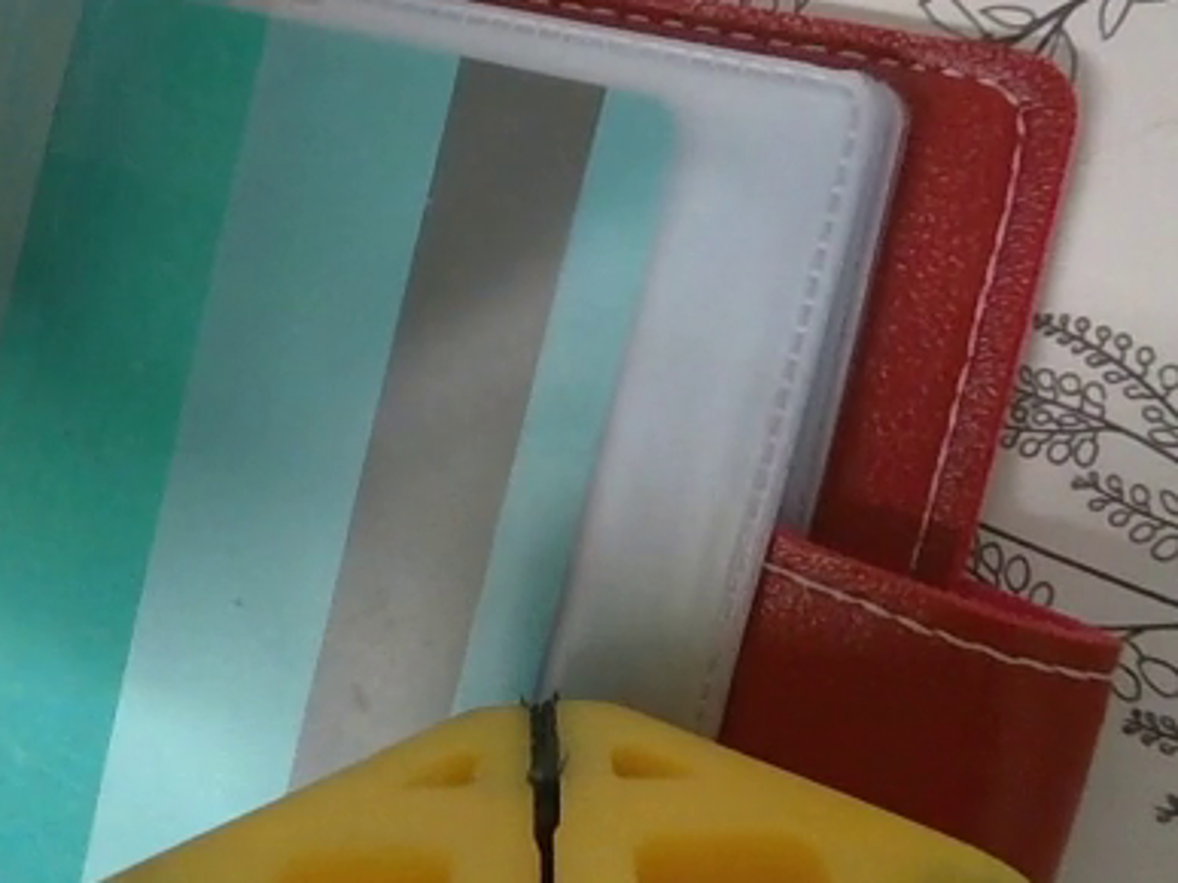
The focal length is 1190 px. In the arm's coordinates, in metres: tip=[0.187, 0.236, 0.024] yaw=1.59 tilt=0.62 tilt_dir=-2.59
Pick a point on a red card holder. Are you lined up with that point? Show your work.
Red card holder: at (978, 312)
Where the gripper would land, going straight down: (589, 723)
Gap right in the picture ≈ 0.034 m
Gap up in the picture ≈ 0.034 m
Picture right, in the arm's axes = (cos(yaw), sin(yaw)) = (cos(1.59), sin(1.59)) = (-0.019, 1.000)
Picture up, in the arm's axes = (-sin(yaw), cos(yaw)) = (-1.000, -0.019)
Move = gap right * picture right + gap up * picture up = 0.034 * (-0.019, 1.000) + 0.034 * (-1.000, -0.019) = (-0.035, 0.033) m
Goal = tip + move = (0.187, 0.236) + (-0.035, 0.033) = (0.152, 0.269) m
Distance to move = sqrt((-0.035)^2 + 0.033^2) = 0.048 m
Lined up (within 0.02 m)? 0.048 >= 0.02, so no
